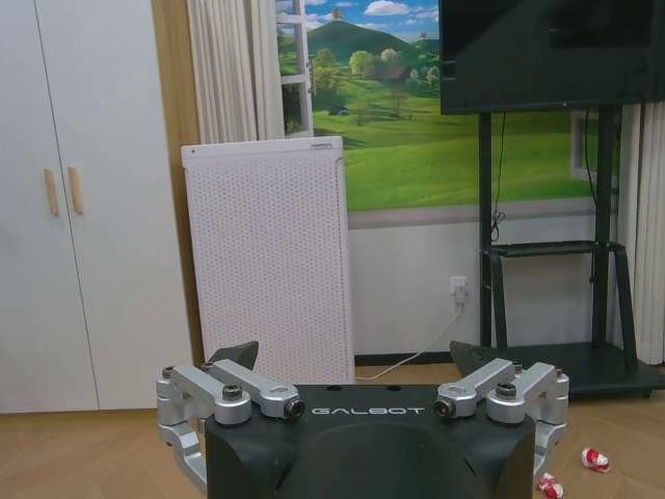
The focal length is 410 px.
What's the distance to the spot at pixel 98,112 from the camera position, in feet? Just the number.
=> 4.7
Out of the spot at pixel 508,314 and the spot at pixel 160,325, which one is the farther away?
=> spot at pixel 508,314
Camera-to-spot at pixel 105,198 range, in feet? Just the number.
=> 4.8
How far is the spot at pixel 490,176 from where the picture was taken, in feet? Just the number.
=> 5.8
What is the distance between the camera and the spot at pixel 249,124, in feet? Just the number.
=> 5.7
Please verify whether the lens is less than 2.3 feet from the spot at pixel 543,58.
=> No
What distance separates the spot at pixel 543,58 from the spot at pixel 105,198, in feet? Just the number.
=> 5.7
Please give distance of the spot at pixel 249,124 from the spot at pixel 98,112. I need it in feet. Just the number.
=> 1.9
